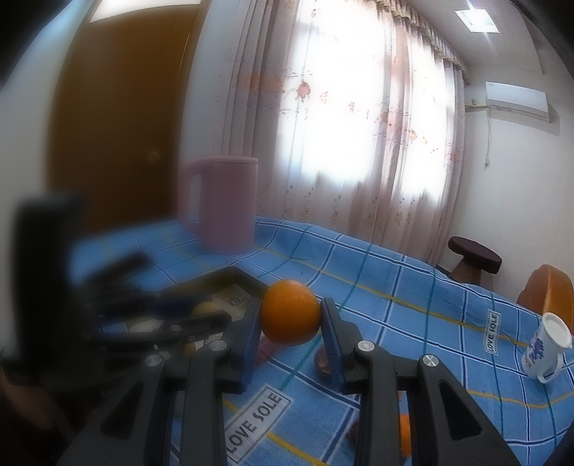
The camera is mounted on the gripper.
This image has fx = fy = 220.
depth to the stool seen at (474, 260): 141.2 cm
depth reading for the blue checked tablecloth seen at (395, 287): 38.4 cm
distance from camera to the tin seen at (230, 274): 34.9 cm
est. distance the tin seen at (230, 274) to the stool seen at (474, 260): 200.6 cm
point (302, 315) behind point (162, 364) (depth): 4.2 cm
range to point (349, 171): 129.0 cm
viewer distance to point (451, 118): 143.5 cm
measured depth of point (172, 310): 15.3 cm
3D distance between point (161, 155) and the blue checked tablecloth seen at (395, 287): 112.9 cm
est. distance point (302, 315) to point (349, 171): 134.0 cm
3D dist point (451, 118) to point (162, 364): 250.7 cm
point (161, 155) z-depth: 90.0 cm
